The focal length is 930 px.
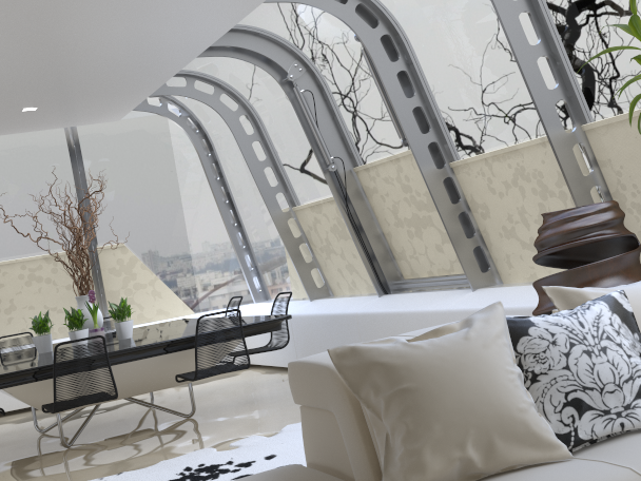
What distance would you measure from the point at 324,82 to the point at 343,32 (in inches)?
33.0

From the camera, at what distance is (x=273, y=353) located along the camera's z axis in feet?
34.3

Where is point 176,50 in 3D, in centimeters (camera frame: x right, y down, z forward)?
(-108, -143, 715)

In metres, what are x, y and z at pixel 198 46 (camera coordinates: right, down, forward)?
(-0.91, -1.46, 7.15)

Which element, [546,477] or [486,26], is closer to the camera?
[546,477]

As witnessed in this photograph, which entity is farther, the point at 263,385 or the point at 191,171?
the point at 191,171

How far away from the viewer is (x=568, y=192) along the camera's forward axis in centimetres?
615

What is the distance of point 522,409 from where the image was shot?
2.75 meters

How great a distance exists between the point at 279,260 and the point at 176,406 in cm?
256

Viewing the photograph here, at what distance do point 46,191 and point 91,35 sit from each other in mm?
4980

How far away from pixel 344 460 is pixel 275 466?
8.15ft

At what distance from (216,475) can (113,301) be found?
20.0ft

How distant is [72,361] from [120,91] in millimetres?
2785

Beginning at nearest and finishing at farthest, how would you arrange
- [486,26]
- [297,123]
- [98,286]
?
[486,26], [297,123], [98,286]

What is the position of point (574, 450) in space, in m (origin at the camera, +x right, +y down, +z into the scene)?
(0.79, 0.66, 2.86)

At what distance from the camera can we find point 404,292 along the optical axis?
27.7 ft

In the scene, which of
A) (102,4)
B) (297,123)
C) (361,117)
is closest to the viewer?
(102,4)

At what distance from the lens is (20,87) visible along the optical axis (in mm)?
7600

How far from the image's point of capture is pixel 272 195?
9906 mm

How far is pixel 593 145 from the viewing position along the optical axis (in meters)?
5.76

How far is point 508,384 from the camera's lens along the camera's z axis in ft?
9.15

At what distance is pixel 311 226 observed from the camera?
9756mm

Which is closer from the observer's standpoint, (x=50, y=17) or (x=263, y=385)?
(x=50, y=17)
